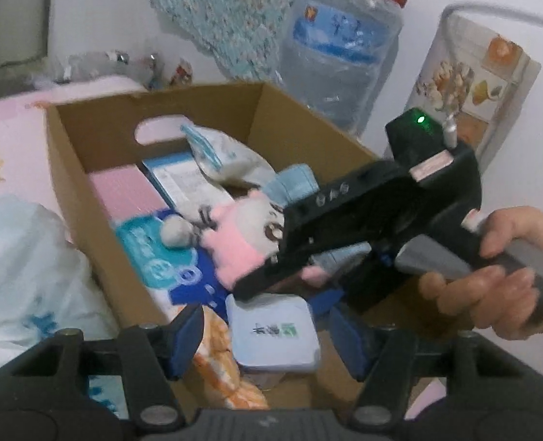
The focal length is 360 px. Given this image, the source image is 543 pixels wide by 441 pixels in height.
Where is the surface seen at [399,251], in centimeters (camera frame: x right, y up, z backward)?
(8.7, -2.1, -23.3)

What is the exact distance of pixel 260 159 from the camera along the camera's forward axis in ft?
1.47

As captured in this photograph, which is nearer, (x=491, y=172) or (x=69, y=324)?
(x=69, y=324)

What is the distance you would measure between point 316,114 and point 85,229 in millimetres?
299

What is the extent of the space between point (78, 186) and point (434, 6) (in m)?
0.88

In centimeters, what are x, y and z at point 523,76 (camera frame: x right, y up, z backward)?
(50.8, 29.1, -55.3)

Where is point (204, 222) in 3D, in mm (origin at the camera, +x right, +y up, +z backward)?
(-63, -2, -336)

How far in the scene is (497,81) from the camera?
536mm

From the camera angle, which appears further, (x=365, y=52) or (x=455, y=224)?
(x=365, y=52)

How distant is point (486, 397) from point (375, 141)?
0.99 m

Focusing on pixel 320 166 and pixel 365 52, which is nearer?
pixel 320 166

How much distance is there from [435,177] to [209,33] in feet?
4.93

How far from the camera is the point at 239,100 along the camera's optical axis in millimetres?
460

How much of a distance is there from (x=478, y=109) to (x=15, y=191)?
0.76 metres

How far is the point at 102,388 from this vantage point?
0.511 ft

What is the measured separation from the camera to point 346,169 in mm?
404

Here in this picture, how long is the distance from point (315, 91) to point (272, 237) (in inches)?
24.13

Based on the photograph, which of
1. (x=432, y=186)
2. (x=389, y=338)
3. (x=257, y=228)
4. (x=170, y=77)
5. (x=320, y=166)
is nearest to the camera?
(x=389, y=338)

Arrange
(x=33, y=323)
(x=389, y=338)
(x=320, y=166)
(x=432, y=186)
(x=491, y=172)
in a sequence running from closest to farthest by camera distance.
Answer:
(x=389, y=338) → (x=33, y=323) → (x=432, y=186) → (x=320, y=166) → (x=491, y=172)

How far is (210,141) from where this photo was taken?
409mm

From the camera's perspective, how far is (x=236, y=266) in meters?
0.29

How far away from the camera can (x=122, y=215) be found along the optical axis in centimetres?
33.2

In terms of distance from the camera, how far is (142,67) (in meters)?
1.70
